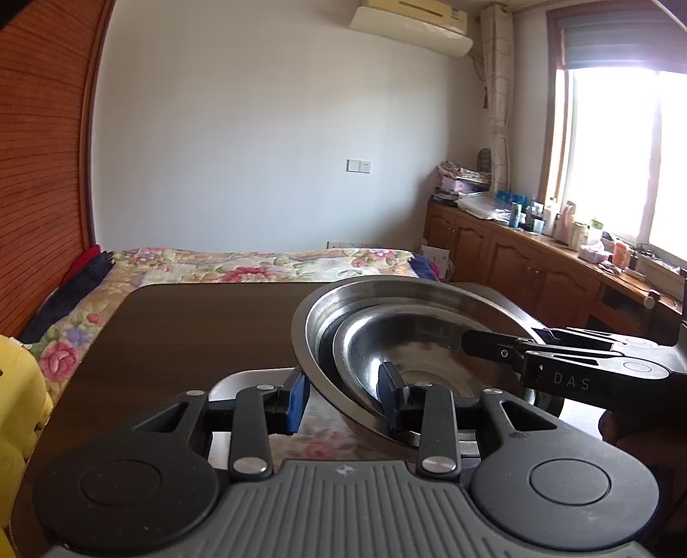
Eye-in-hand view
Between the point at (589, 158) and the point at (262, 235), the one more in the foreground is the point at (589, 158).
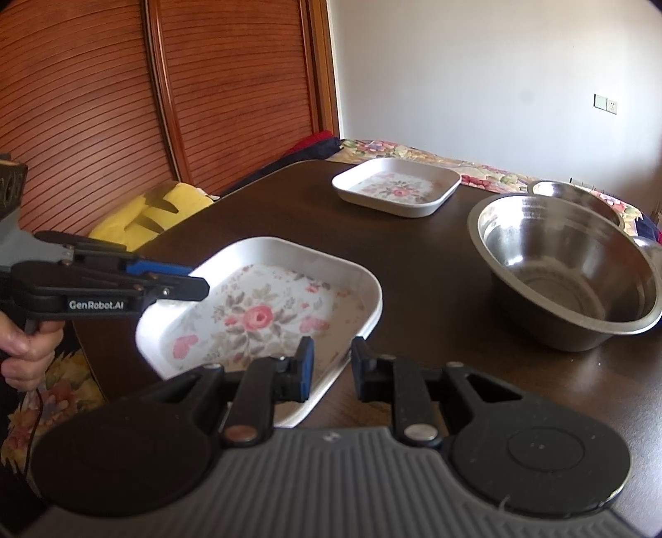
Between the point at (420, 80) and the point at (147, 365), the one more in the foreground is the point at (147, 365).
